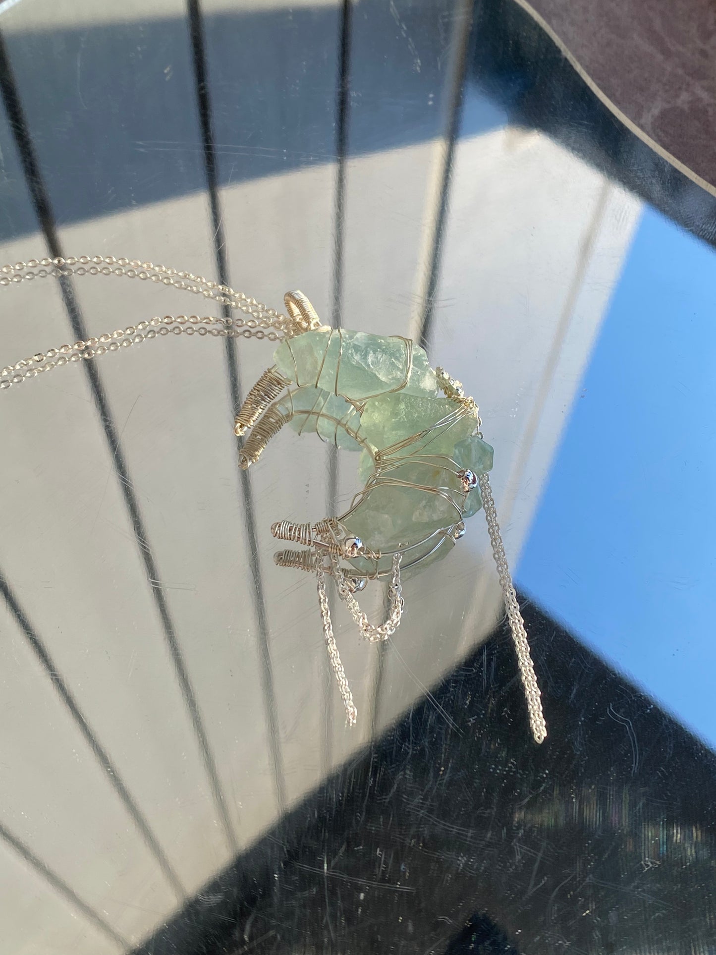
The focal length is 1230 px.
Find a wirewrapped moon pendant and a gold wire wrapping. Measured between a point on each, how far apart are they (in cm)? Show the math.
Wirewrapped moon pendant: pixel (391, 464), depth ≈ 20.2 cm
Gold wire wrapping: pixel (260, 399), depth ≈ 21.0 cm
Difference across the image ≈ 2.5 cm
Depth difference = 21.0 - 20.2 = 0.8 cm
Distance = √(difference across the image² + depth difference²) = √(2.5² + 0.8²) = 2.6 cm
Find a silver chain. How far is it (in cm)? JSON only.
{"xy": [514, 616], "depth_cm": 20.3}
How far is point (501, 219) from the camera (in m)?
0.256
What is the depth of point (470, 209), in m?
0.258
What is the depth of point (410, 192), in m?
0.259
